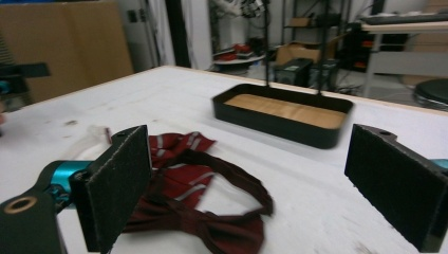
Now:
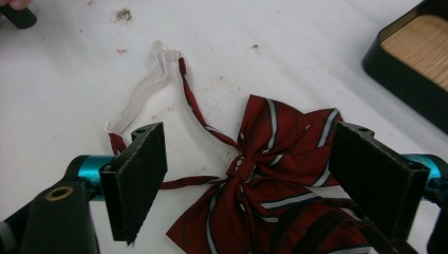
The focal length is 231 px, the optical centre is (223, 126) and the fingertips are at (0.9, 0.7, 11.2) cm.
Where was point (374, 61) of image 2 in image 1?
[217, 111]
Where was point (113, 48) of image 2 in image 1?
[60, 136]
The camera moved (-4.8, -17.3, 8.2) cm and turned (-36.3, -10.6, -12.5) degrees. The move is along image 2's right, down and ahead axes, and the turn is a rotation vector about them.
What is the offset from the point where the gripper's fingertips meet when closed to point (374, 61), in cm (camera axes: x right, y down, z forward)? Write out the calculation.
Match in image 1: (217, 111)
Lens distortion: small
Corrected for the turn = (217, 111) rotated by (36.3, 10.6, 12.5) degrees = (291, -64)
Parallax in y = -64 − 61 = -125 px
Pixels from centre = -64 − 126 = -190 px
Depth = (focal length × move down − pixels from centre × move ahead) / parallax = (231 × (-17.3) − (-190) × 8.2) / (-125) = (-3996.3 − (-1558)) / (-125) = -2438.3 / (-125) = 19.5 cm
Right of the camera ≈ 12.9 cm
Down from the camera ≈ -5.5 cm
From the fingertips = (right, down, depth) − fingertips = (12.9, -5.5, 19.5) − (0.9, 0.7, 11.2) = (12.0, -6.2, 8.3) cm
Between the fingers? no
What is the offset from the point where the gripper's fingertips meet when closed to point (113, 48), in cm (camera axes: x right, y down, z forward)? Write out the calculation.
Match in image 1: (60, 136)
Lens distortion: small
Corrected for the turn = (60, 136) rotated by (36.3, 10.6, 12.5) degrees = (107, -59)
Parallax in y = -59 − 48 = -107 px
Pixels from centre = -59 − 126 = -185 px
Depth = (focal length × move down − pixels from centre × move ahead) / parallax = (231 × (-17.3) − (-185) × 8.2) / (-107) = (-3996.3 − (-1517)) / (-107) = -2479.3 / (-107) = 23.2 cm
Right of the camera ≈ -11.2 cm
Down from the camera ≈ -8.0 cm
From the fingertips = (right, down, depth) − fingertips = (-11.2, -8.0, 23.2) − (0.9, 0.7, 11.2) = (-12.1, -8.7, 12.0) cm
Between the fingers? no
